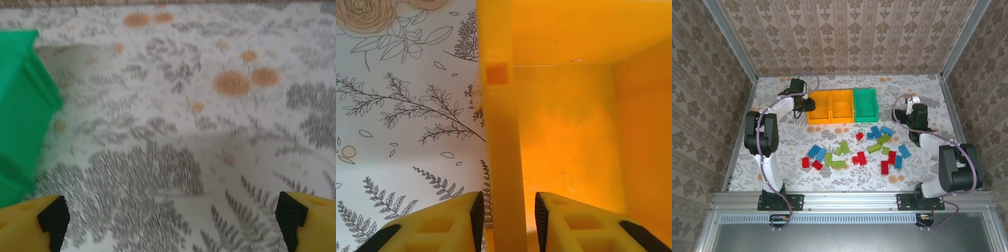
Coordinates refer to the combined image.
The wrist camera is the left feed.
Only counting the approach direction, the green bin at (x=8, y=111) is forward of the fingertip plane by 92 mm.
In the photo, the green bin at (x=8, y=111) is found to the left of the gripper.
